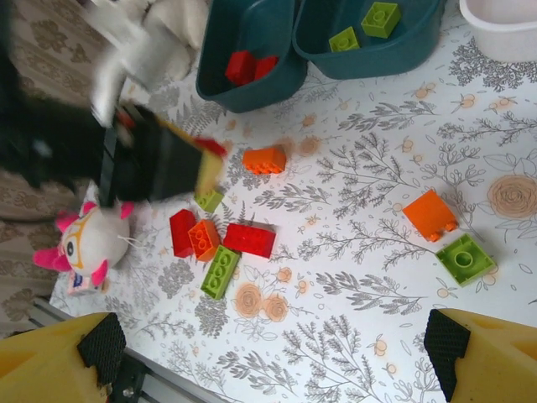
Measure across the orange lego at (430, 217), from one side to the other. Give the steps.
Real size: about 3.1 cm
Edge pixels: (416, 228), (446, 206)
Size in pixels = sqrt((446 - 416)^2 + (228 - 206)^2) = 37 px
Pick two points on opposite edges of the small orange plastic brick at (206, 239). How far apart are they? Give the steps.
Real size: about 4.0 cm
Edge pixels: (192, 245), (218, 235)
Size in pixels = sqrt((218 - 192)^2 + (245 - 235)^2) = 28 px
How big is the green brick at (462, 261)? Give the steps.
Real size: about 3.0 cm
Edge pixels: (450, 272), (480, 248)
Size in pixels = sqrt((480 - 450)^2 + (272 - 248)^2) = 38 px
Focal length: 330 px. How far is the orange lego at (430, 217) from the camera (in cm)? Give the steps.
Distance from the camera = focal length * real size / size in pixels = 330 * 3.1 / 37 = 27.6 cm
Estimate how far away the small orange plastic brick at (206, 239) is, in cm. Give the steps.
Distance from the camera = focal length * real size / size in pixels = 330 * 4.0 / 28 = 47.1 cm
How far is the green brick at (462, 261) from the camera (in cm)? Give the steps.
Distance from the camera = focal length * real size / size in pixels = 330 * 3.0 / 38 = 26.1 cm
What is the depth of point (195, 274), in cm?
45.8
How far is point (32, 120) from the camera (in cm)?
20.3
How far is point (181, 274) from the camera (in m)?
0.47
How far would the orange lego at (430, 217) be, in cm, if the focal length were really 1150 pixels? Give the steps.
Distance from the camera = focal length * real size / size in pixels = 1150 * 3.1 / 37 = 96.4 cm
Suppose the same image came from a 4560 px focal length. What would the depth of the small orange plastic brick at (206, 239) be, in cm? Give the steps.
Distance from the camera = focal length * real size / size in pixels = 4560 * 4.0 / 28 = 651.4 cm
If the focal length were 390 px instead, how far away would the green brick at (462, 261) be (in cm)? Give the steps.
Distance from the camera = focal length * real size / size in pixels = 390 * 3.0 / 38 = 30.8 cm
